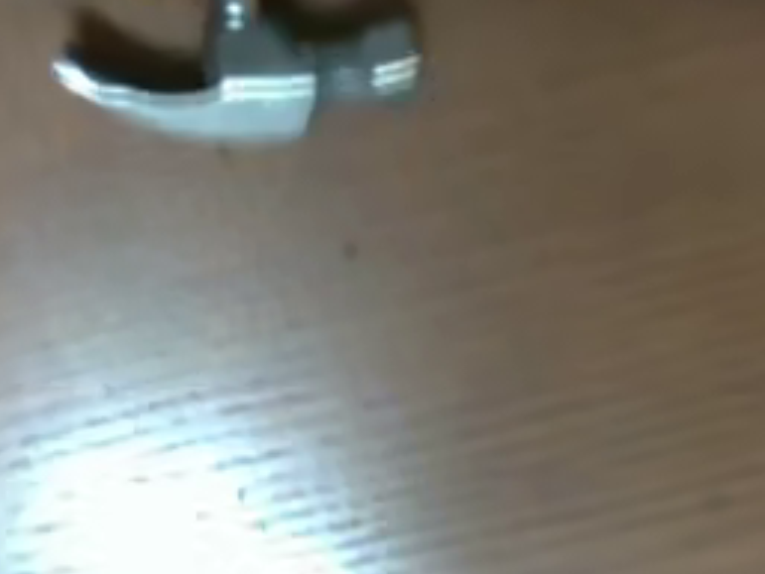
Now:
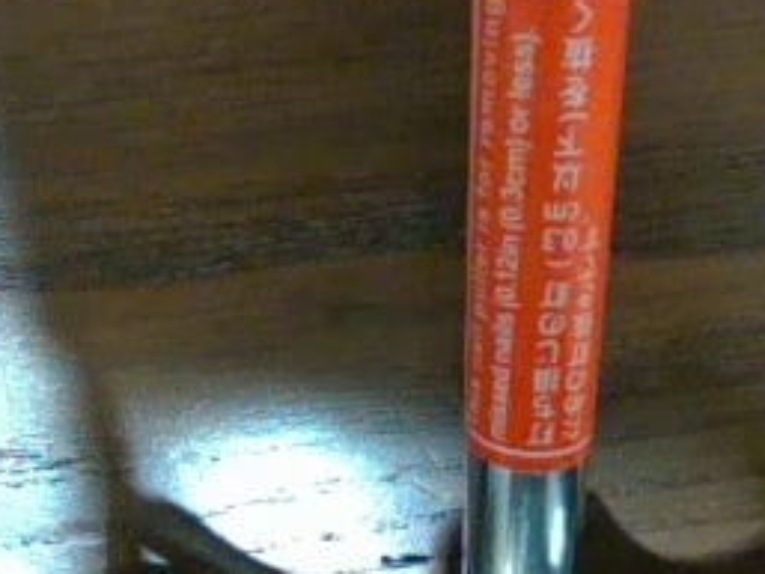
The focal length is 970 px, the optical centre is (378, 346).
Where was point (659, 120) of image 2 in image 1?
out of view
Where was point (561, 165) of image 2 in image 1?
out of view
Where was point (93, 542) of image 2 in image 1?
[50, 13]
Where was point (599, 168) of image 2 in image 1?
out of view
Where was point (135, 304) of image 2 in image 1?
out of view
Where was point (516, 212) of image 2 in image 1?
out of view
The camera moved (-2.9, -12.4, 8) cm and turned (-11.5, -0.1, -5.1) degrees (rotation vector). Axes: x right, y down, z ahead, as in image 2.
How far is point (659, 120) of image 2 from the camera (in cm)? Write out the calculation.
Same point in image 1: out of view, so can't triangulate
Depth by eye ≈ 7.2 cm
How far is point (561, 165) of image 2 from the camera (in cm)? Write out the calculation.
Same point in image 1: out of view, so can't triangulate
Depth by eye ≈ 6.6 cm
